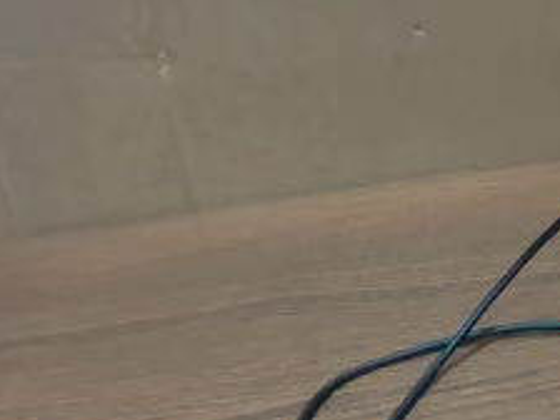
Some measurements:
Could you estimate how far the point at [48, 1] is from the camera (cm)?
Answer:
~62.1 centimetres
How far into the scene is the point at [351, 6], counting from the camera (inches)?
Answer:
~23.1 inches
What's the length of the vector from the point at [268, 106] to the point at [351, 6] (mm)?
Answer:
~99 millimetres
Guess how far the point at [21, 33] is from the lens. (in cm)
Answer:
~63.5 centimetres
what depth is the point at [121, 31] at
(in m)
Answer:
~0.621 metres
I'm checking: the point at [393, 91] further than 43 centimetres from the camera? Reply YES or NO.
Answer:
YES
